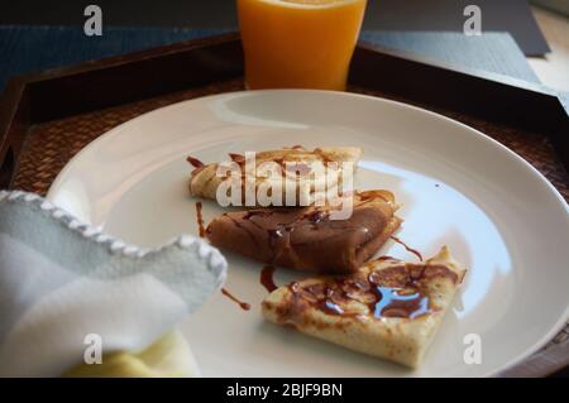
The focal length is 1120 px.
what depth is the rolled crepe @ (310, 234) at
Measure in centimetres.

Depth: 60.8 centimetres.

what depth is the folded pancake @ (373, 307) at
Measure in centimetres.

Depth: 56.7 centimetres.

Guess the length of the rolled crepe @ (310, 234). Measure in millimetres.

close to 104 millimetres

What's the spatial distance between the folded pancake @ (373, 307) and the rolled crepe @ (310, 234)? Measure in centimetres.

Roughly 6.3 centimetres in a straight line.

